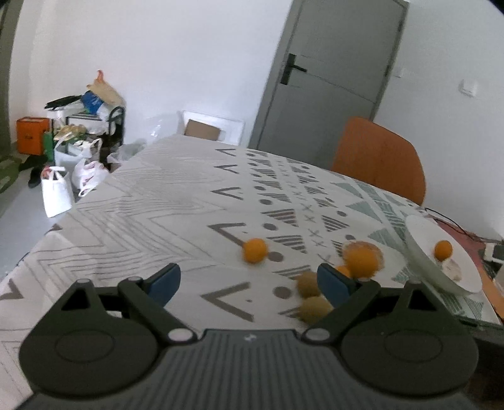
Measured in 3D, the distance from the small orange at 254,248 to the yellow-brown round fruit at 307,281 is 6.0 centimetres.
The real width of the small orange at 254,248 is roughly 2.5 centimetres.
The small orange at 254,248 sits 22.6 centimetres from the camera.
